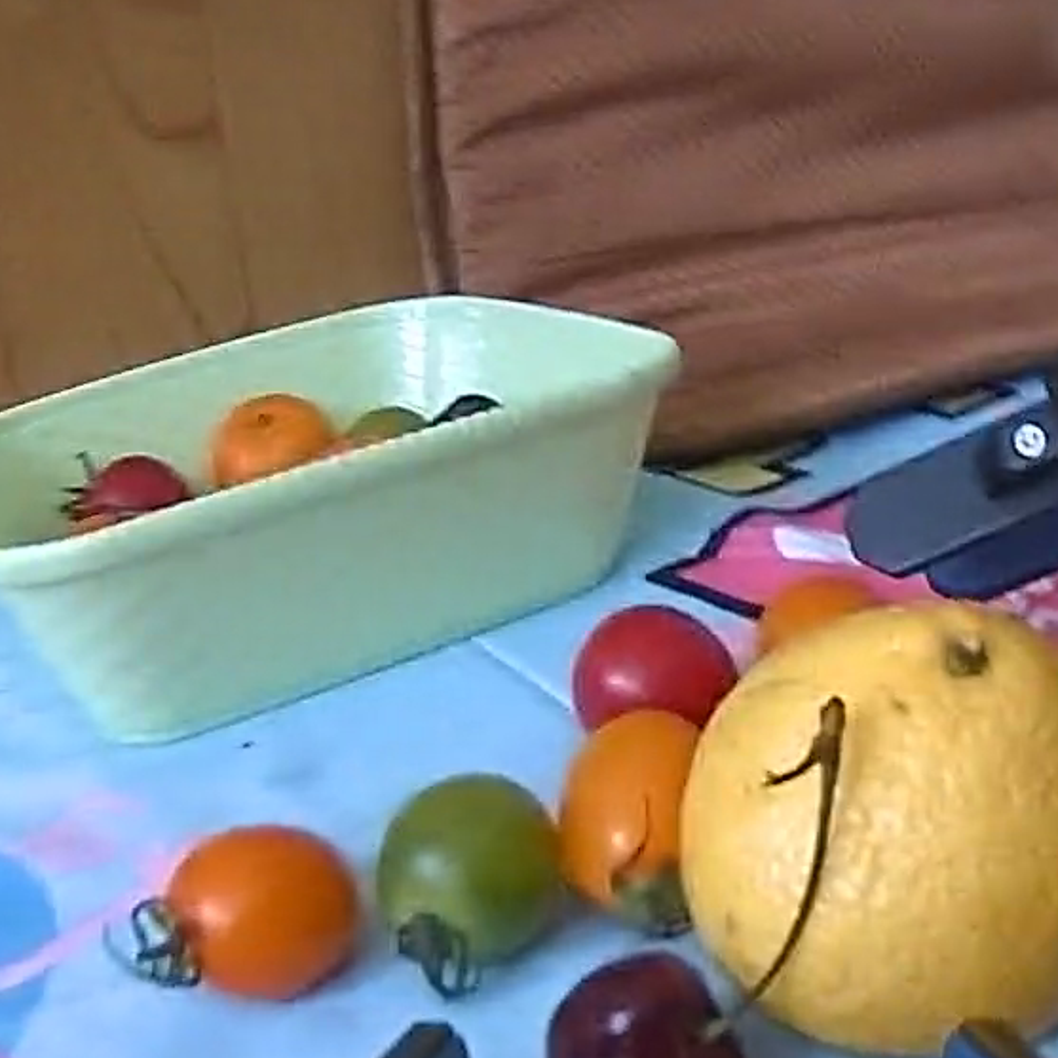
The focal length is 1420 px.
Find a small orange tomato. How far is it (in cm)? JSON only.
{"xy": [627, 817], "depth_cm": 21.5}
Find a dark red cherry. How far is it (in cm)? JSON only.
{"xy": [648, 1049], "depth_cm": 17.8}
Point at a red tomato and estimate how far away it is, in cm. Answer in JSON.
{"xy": [652, 663], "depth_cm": 25.9}
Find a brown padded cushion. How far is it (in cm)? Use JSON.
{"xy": [766, 63], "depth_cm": 52.6}
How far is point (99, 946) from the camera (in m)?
0.23
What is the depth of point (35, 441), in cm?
38.2
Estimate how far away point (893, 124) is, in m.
0.57
